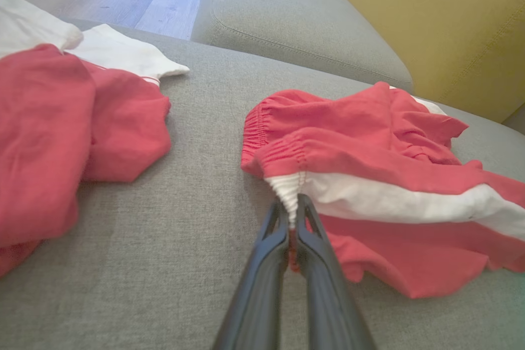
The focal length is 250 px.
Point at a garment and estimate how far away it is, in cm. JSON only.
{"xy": [429, 219], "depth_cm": 13.4}
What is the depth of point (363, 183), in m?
0.12
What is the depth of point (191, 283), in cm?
13.1
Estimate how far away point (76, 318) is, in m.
0.11
